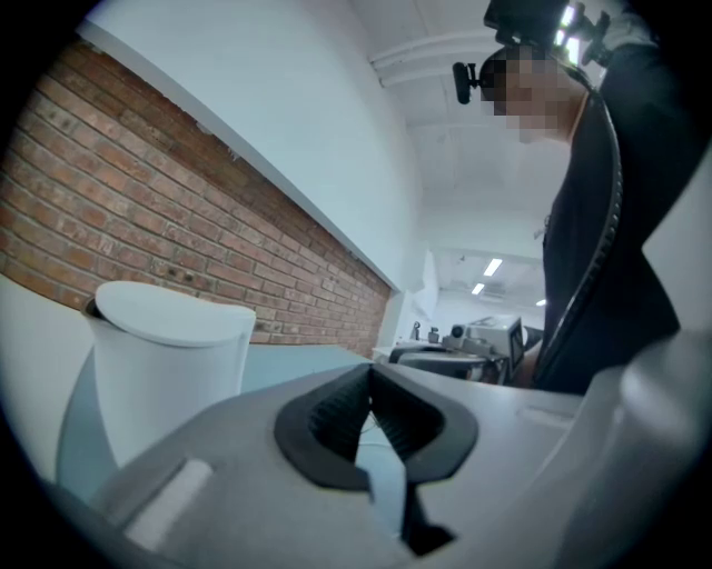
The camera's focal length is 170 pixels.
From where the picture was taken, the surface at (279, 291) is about 0.75 m away.
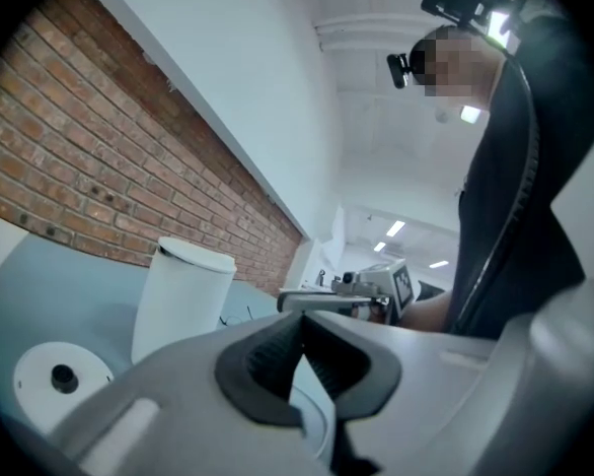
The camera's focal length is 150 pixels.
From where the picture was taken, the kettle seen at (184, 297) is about 0.17 m away.
